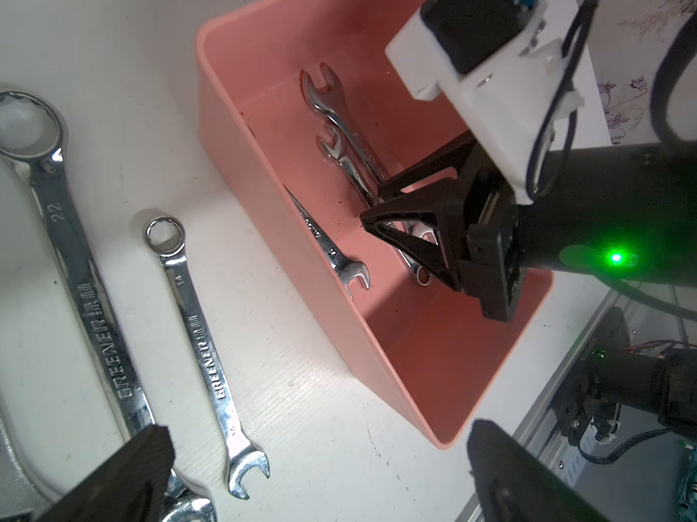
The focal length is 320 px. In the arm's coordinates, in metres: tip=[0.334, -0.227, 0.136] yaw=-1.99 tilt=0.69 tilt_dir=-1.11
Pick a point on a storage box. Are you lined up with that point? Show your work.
Storage box: at (279, 30)
Where the gripper would land if it went straight down: (234, 350)
Error right in the picture ~ 0.008 m
Error up in the picture ~ 0.166 m
Picture right, in the arm's axes = (cos(yaw), sin(yaw)) = (cos(-1.99), sin(-1.99)) = (-0.407, -0.913)
Picture up, in the arm's axes = (-sin(yaw), cos(yaw)) = (0.913, -0.407)
Move = error right * picture right + error up * picture up = 0.008 * (-0.407, -0.913) + 0.166 * (0.913, -0.407) = (0.148, -0.075) m
Target = tip + move = (0.334, -0.227) + (0.148, -0.075) = (0.482, -0.302) m
Length of the move = sqrt(0.148**2 + (-0.075)**2) = 0.166 m
Lined up (within 0.02 m)? 0.166 >= 0.02, so no
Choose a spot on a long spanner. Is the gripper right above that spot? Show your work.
Long spanner: at (348, 267)
Where the gripper would land if it went straight down: (234, 350)
Error right in the picture ~ 0.084 m
Error up in the picture ~ 0.050 m
Picture right, in the arm's axes = (cos(yaw), sin(yaw)) = (cos(-1.99), sin(-1.99)) = (-0.407, -0.913)
Picture up, in the arm's axes = (-sin(yaw), cos(yaw)) = (0.913, -0.407)
Move = error right * picture right + error up * picture up = 0.084 * (-0.407, -0.913) + 0.050 * (0.913, -0.407) = (0.011, -0.097) m
Target = tip + move = (0.334, -0.227) + (0.011, -0.097) = (0.345, -0.324) m
Length of the move = sqrt(0.011**2 + (-0.097)**2) = 0.098 m
Lined up (within 0.02 m)? 0.098 >= 0.02, so no
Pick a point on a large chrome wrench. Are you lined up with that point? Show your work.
Large chrome wrench: at (4, 501)
Where the gripper would land if it went straight down: (234, 350)
Error right in the picture ~ -0.108 m
Error up in the picture ~ -0.055 m
Picture right, in the arm's axes = (cos(yaw), sin(yaw)) = (cos(-1.99), sin(-1.99)) = (-0.407, -0.913)
Picture up, in the arm's axes = (-sin(yaw), cos(yaw)) = (0.913, -0.407)
Move = error right * picture right + error up * picture up = -0.108 * (-0.407, -0.913) + (-0.055) * (0.913, -0.407) = (-0.006, 0.121) m
Target = tip + move = (0.334, -0.227) + (-0.006, 0.121) = (0.328, -0.106) m
Length of the move = sqrt((-0.006)**2 + 0.121**2) = 0.121 m
Lined up (within 0.02 m)? 0.121 >= 0.02, so no
